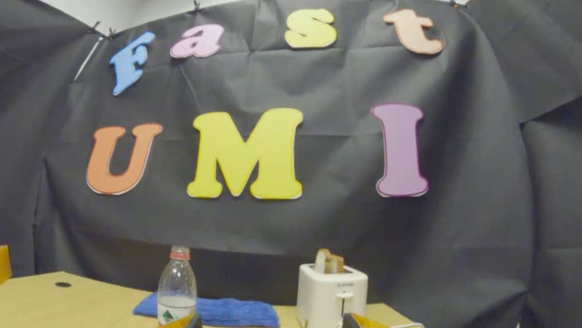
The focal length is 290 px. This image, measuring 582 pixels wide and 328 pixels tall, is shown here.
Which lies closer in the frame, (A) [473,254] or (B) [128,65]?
(A) [473,254]

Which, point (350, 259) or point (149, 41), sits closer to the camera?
point (350, 259)

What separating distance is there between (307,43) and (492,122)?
2.239 ft

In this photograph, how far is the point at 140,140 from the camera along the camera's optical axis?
2.916 feet

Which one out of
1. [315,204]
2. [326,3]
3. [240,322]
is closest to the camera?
[240,322]

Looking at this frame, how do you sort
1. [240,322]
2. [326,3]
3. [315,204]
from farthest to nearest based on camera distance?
[326,3] > [315,204] > [240,322]

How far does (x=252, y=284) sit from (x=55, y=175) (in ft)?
2.755

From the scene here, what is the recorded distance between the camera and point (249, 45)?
991 millimetres

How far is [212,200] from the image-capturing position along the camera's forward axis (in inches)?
31.21

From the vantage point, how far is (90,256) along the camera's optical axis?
0.744m

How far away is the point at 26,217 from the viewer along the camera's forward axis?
26.45 inches

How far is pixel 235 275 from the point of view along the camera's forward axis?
2.362 ft

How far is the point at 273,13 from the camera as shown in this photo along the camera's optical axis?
3.410ft

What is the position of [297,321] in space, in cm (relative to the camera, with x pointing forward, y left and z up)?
(57.9, -2.3, -41.3)

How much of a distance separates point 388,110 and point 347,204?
0.341 m

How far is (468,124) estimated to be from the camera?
75.8 centimetres

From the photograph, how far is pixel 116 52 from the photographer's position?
107.2 cm

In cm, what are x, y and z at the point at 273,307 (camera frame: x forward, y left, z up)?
(66.2, 4.1, -42.1)

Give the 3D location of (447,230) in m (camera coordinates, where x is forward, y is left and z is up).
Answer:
(0.683, -0.434, -0.184)

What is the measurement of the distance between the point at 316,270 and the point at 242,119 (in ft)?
1.783

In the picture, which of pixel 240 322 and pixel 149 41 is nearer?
pixel 240 322

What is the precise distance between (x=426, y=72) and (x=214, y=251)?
2.985 feet

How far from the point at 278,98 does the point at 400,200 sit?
50.0 cm
